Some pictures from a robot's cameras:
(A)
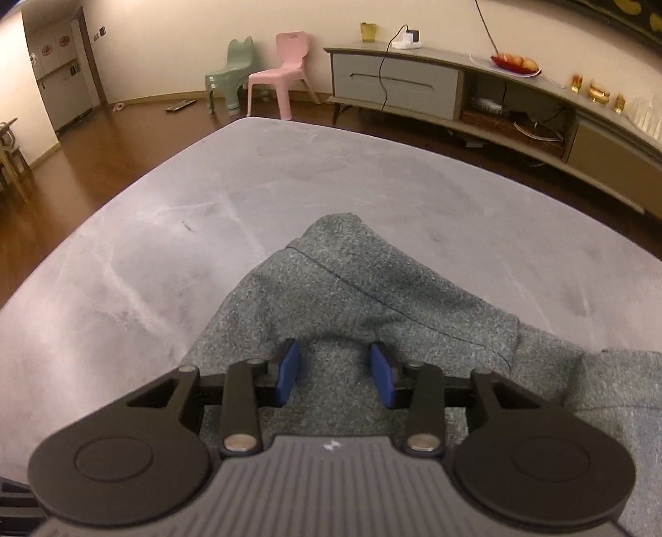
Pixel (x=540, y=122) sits 104.3 centimetres from the camera.
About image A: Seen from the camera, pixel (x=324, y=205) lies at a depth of 28.2 centimetres.
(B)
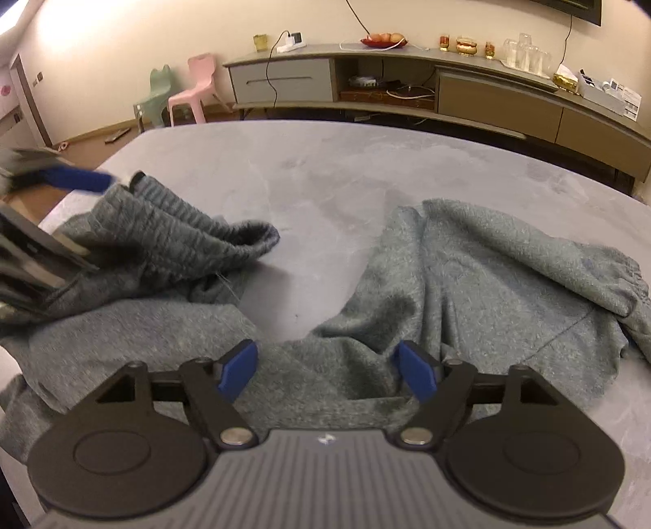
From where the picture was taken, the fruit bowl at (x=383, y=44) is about 116.2 centimetres away.
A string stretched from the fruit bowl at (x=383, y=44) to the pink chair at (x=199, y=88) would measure 135.9 centimetres.
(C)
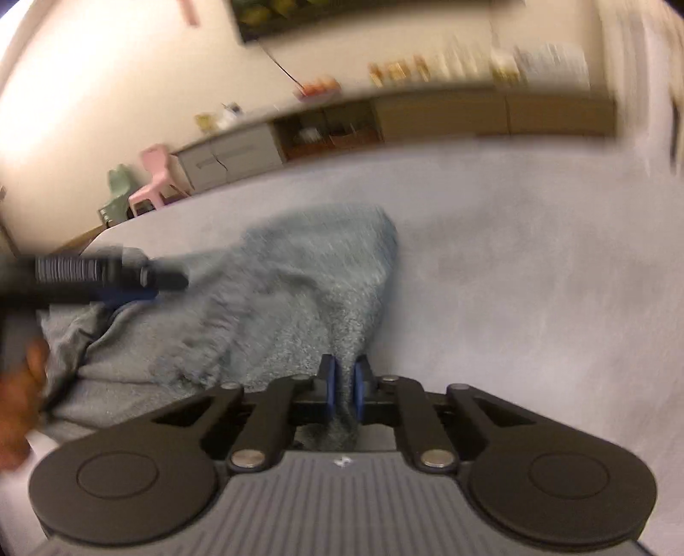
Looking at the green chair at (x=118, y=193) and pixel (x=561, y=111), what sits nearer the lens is pixel (x=561, y=111).
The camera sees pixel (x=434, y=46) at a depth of 120.0 centimetres.
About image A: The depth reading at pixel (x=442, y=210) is 27.4 centimetres.
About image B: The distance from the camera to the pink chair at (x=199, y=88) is 177.6 centimetres.
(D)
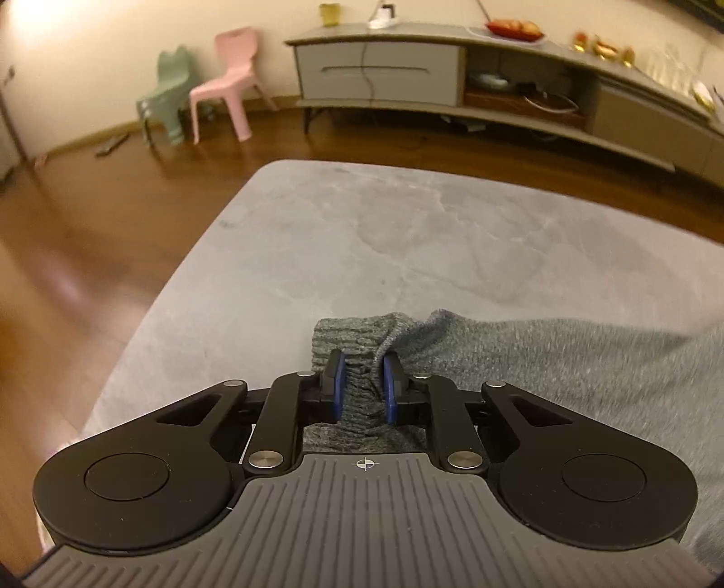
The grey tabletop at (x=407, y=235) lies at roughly 24.7 centimetres from the camera.
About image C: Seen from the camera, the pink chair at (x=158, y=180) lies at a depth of 194.6 centimetres.
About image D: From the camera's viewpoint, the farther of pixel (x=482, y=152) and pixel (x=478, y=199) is pixel (x=482, y=152).
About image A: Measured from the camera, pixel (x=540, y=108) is 101.1 centimetres away.
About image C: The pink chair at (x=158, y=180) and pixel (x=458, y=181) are 229.4 centimetres apart.
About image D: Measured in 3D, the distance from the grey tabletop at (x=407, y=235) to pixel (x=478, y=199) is 7.5 centimetres.
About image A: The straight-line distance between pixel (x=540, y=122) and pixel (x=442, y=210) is 135.1 centimetres.
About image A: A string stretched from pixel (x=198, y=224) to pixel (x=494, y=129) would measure 125.9 centimetres.
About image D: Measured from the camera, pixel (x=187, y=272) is 24.3 centimetres away.
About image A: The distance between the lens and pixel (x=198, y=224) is 28.2 centimetres.
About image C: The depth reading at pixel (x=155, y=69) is 145.0 centimetres.
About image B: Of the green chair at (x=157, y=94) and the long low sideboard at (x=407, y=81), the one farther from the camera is the green chair.
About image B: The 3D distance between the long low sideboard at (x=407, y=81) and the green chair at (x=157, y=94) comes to 195.7 centimetres.
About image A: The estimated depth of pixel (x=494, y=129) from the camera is 103.9 centimetres.
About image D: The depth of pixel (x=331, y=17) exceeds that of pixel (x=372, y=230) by 94.2 centimetres.
